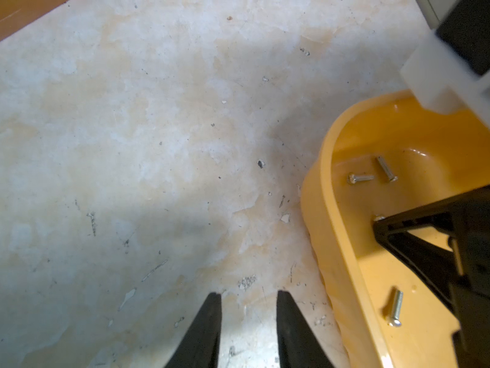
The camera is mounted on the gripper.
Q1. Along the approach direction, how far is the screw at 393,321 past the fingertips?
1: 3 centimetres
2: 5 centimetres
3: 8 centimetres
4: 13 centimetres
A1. 1

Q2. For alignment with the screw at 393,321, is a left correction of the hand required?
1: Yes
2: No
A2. 2

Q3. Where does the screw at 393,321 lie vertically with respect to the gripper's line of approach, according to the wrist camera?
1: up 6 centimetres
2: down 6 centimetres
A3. 2

